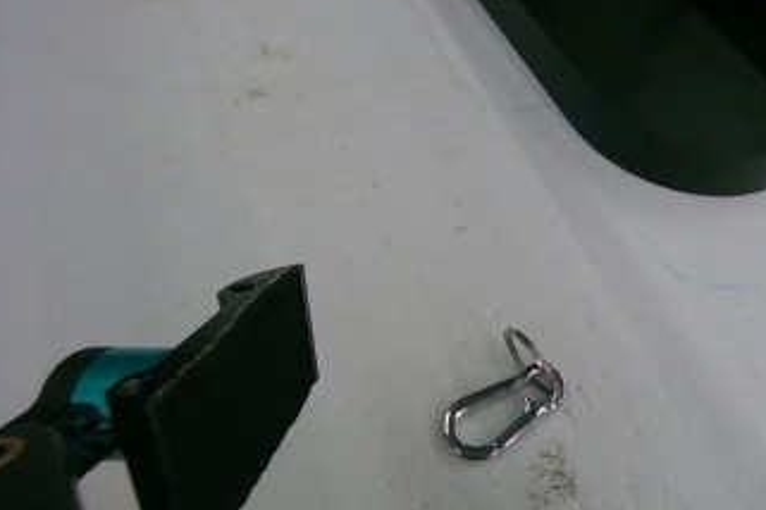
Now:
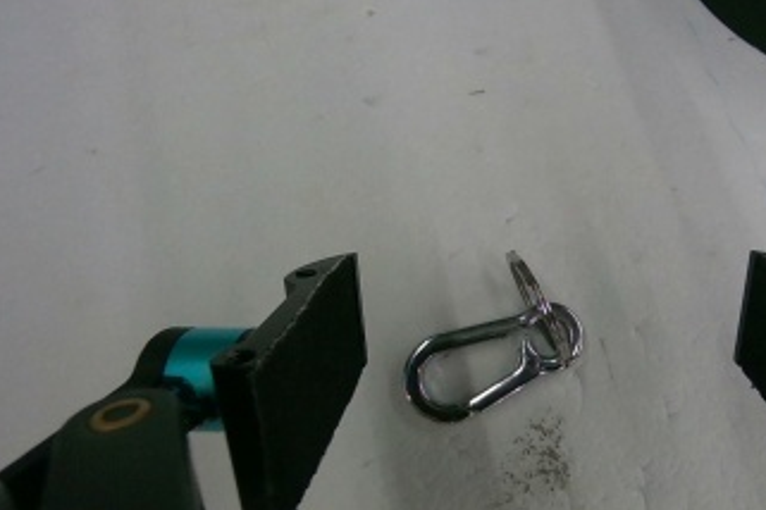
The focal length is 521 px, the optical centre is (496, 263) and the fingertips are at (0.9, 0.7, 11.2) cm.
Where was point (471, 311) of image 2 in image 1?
[482, 378]
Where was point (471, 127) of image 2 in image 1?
[459, 253]
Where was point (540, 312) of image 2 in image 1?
[536, 367]
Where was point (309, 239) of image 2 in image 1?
[355, 346]
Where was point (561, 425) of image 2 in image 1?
[562, 450]
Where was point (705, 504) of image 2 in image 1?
[675, 491]
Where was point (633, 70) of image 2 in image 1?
[563, 202]
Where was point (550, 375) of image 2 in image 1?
[546, 415]
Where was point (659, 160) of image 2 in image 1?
[592, 258]
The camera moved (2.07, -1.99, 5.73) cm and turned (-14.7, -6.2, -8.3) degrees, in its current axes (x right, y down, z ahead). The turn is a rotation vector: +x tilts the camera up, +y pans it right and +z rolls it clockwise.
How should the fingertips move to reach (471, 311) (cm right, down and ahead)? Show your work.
Match in image 1: (482, 378)
Lens distortion: small
With the camera's turn undone = (482, 378) rotated by (14.7, 6.2, 8.3) degrees = (532, 244)
Parallax in y = 244 − 311 = -67 px
Pixels from centre = 244 − 263 = -19 px
Depth = (focal length × move down − pixels from centre × move ahead) ÷ parallax = (521 × (-1.99) − (-19) × 5.73) ÷ (-67) = (-1036.79 − (-108.87)) ÷ (-67) = -927.92 ÷ (-67) = 13.8 cm
Right of the camera = (x − centre x) × depth ÷ focal length = (471 − 496) × 13.8 ÷ 521 = -0.7 cm
Down from the camera = (y − centre y) × depth ÷ focal length = (311 − 263) × 13.8 ÷ 521 = 1.3 cm
From the fingertips = (right, down, depth) − fingertips = (-0.7, 1.3, 13.8) − (0.9, 0.7, 11.2) = (-1.6, 0.6, 2.6) cm
If I closed now, would that point be between the fingertips? no
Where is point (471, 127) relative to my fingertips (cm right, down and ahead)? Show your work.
Match in image 1: (459, 253)
Lens distortion: small
With the camera's turn undone = (459, 253) rotated by (14.7, 6.2, 8.3) degrees = (527, 115)
Parallax in x = 527 − 471 = 56 px
Pixels from centre = 527 − 496 = 31 px
Depth = (focal length × move right − pixels from centre × move ahead) ÷ parallax = (521 × 2.07 − 31 × 5.73) ÷ 56 = (1078.47 − 177.63) ÷ 56 = 900.84 ÷ 56 = 16.1 cm
Right of the camera = (x − centre x) × depth ÷ focal length = (471 − 496) × 16.1 ÷ 521 = -0.8 cm
Down from the camera = (y − centre y) × depth ÷ focal length = (127 − 263) × 16.1 ÷ 521 = -4.2 cm
From the fingertips = (right, down, depth) − fingertips = (-0.8, -4.2, 16.1) − (0.9, 0.7, 11.2) = (-1.7, -4.9, 4.9) cm
If I closed now, would that point be between the fingertips? no
